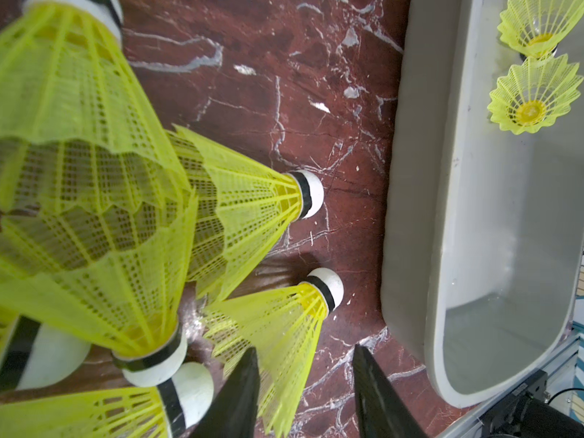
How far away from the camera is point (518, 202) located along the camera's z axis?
0.284 meters

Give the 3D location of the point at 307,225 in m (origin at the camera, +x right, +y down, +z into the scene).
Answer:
(0.011, 0.004, 0.160)

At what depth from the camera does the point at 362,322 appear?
191 mm

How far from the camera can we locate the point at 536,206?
0.892 ft

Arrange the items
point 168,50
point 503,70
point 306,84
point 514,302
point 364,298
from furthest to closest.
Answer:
1. point 514,302
2. point 503,70
3. point 364,298
4. point 306,84
5. point 168,50

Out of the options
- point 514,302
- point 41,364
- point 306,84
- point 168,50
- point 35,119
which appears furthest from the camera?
point 514,302

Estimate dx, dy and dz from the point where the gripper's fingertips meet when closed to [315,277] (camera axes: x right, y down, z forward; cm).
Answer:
(0.9, -1.7, 5.4)

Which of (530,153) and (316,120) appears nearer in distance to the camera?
(316,120)

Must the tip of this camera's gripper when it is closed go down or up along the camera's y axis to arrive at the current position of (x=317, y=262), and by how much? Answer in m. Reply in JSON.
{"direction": "up", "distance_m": 0.022}

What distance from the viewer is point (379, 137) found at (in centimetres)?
17.9

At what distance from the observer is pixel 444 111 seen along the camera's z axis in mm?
131

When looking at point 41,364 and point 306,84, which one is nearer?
point 41,364

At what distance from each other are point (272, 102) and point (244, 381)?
126 millimetres

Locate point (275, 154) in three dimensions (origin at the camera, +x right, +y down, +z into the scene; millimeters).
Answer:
(-10, -36, 145)

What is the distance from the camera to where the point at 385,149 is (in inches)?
7.20

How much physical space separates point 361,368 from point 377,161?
0.454ft

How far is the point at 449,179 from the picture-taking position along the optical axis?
0.405 feet

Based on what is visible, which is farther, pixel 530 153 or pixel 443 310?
pixel 530 153

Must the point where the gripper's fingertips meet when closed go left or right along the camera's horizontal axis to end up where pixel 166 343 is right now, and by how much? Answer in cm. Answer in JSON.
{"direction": "left", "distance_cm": 5.6}

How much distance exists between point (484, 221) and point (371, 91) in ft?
0.650

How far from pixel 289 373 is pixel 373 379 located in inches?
1.99

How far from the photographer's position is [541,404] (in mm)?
332

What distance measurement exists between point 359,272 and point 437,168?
8.7 cm

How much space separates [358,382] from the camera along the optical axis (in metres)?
0.085

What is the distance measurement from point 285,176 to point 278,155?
0.097ft

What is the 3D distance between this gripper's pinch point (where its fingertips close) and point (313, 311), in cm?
3.7

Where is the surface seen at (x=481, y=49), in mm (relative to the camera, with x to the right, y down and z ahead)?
(181, -151, 222)
